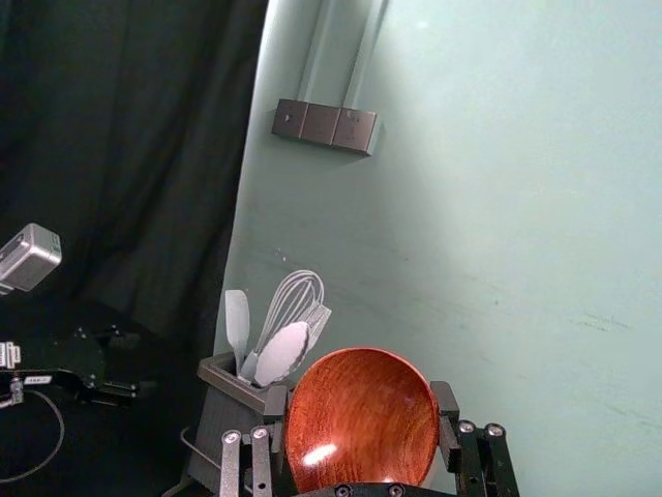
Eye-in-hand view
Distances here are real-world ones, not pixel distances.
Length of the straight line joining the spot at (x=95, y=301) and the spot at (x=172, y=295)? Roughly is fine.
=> Approximately 17 cm.
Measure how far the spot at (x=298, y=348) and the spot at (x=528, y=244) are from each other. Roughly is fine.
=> Approximately 58 cm.
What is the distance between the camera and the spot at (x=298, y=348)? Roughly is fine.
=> Approximately 37 cm.
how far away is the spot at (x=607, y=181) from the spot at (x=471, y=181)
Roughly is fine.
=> Approximately 23 cm.
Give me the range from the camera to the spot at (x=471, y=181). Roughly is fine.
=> Approximately 82 cm.
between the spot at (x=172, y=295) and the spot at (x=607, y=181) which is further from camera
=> The spot at (x=172, y=295).
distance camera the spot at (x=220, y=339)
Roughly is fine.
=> Approximately 110 cm.
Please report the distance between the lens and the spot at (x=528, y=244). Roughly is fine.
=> Approximately 77 cm.
